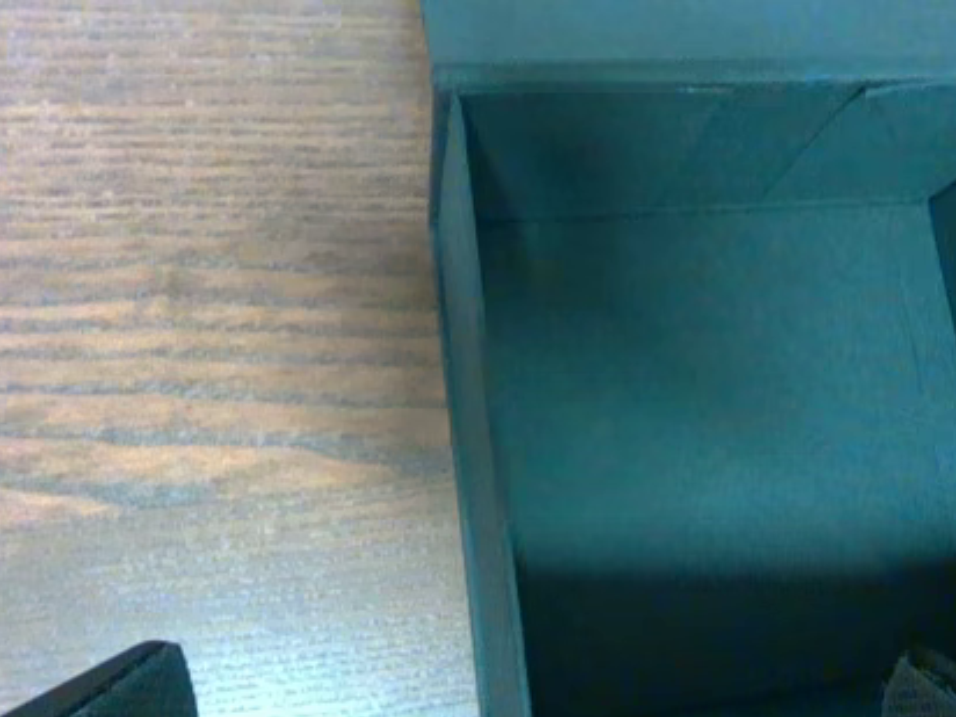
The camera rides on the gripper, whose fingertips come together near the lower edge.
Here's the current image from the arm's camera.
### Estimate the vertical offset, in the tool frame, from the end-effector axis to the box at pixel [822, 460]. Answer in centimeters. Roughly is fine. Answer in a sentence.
Move 6 cm down.

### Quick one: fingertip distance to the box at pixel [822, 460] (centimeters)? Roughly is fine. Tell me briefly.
roughly 21 cm

